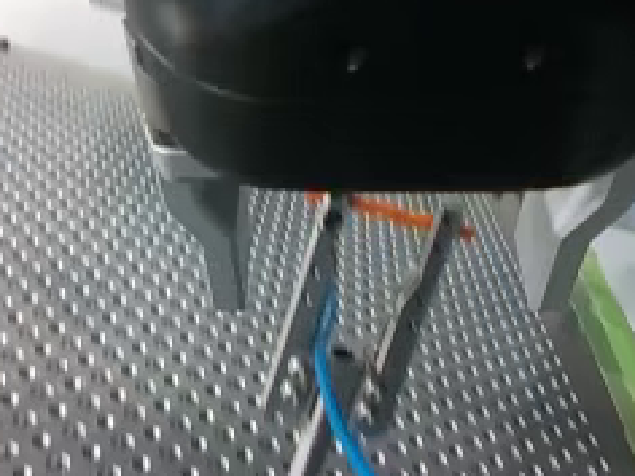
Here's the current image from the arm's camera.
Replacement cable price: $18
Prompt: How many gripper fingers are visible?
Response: Two

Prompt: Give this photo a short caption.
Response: Gripper above a perforated metal surface

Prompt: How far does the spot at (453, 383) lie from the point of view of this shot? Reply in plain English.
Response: The spot at (453, 383) sits about 18 inches away.

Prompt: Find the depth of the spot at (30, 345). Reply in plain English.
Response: Somewhere near 15 inches.

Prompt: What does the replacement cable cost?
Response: $18

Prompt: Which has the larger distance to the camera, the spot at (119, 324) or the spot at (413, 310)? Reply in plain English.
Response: The spot at (119, 324) is deeper.

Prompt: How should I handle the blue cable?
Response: Lift it gently and avoid kinking or pulling it hard.

